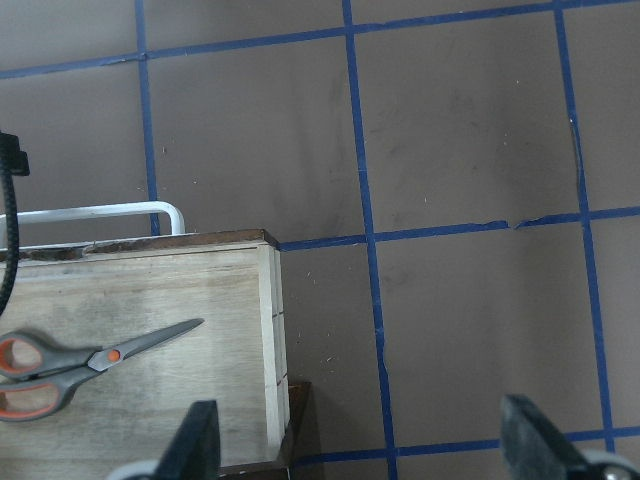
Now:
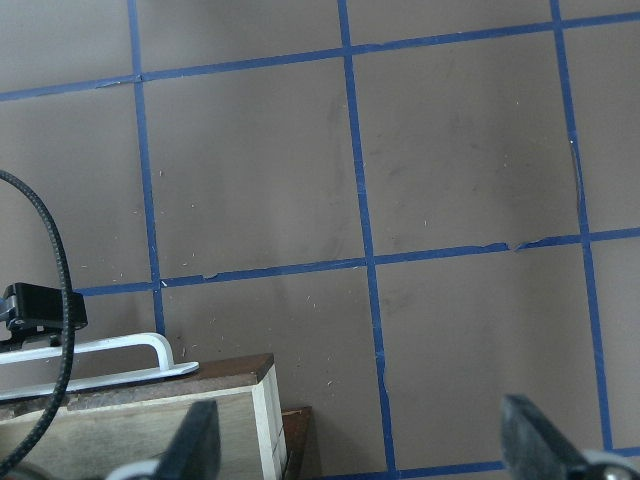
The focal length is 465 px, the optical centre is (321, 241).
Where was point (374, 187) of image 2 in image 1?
[375, 164]
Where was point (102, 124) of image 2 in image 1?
[106, 101]
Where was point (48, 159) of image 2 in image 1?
[52, 135]
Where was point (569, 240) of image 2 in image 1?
[569, 218]
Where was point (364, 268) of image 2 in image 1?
[364, 245]
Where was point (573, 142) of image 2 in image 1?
[573, 121]
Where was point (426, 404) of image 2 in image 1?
[425, 381]
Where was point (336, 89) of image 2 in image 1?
[338, 68]
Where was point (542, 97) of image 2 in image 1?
[542, 76]
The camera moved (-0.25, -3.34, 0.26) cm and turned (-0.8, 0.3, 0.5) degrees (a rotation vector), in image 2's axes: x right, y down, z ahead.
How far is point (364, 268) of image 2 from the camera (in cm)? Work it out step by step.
Match in image 1: (364, 245)
Lens distortion: small
With the camera's turn undone = (364, 245) rotated by (0.8, -0.3, -0.5) degrees = (362, 238)
Disparity in y = 238 - 268 = -30 px
Pixels from centre = 238 - 241 = -3 px
Depth = (focal length · move down - pixels from centre · move ahead) / disparity = (465 · (-3.34) - (-3) · 0.26) / (-30) = (-1553.1 - (-0.78)) / (-30) = -1552.32 / (-30) = 51.7 cm
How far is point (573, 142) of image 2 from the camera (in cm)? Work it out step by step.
Match in image 1: (573, 121)
Lens distortion: small
With the camera's turn undone = (573, 121) rotated by (0.8, -0.3, -0.5) degrees = (570, 112)
Disparity in y = 112 - 142 = -30 px
Pixels from centre = 112 - 241 = -129 px
Depth = (focal length · move down - pixels from centre · move ahead) / disparity = (465 · (-3.34) - (-129) · 0.26) / (-30) = (-1553.1 - (-33.54)) / (-30) = -1519.56 / (-30) = 50.7 cm
